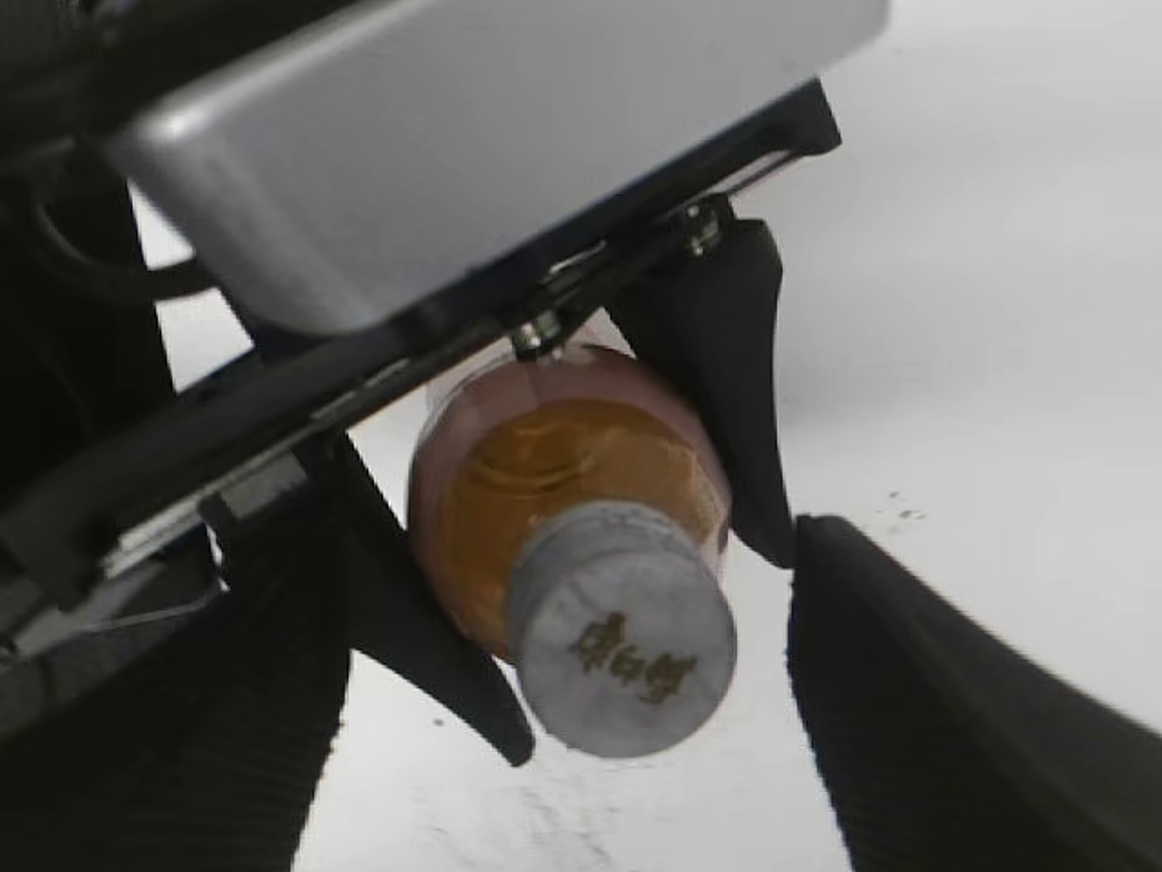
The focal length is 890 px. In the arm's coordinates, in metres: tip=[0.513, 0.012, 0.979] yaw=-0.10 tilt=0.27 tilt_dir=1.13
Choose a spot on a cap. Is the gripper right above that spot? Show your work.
Cap: pixel (625, 627)
Going straight down, the gripper lands at: (576, 589)
Gap right in the image ~ 0.005 m
Gap up in the image ~ 0.000 m
Image right, in the arm's axes = (cos(yaw), sin(yaw)) = (cos(-0.10), sin(-0.10)) = (0.995, -0.100)
Image up, in the arm's axes = (-sin(yaw), cos(yaw)) = (0.100, 0.995)
Move = gap right * image right + gap up * image up = 0.005 * (0.995, -0.100) + 0.000 * (0.100, 0.995) = (0.005, -0.001) m
New position = tip + move = (0.513, 0.012) + (0.005, -0.001) = (0.518, 0.011) m
Length of the move = sqrt(0.005**2 + (-0.001)**2) = 0.005 m
Lined up (within 0.02 m)? 0.005 < 0.02, so yes
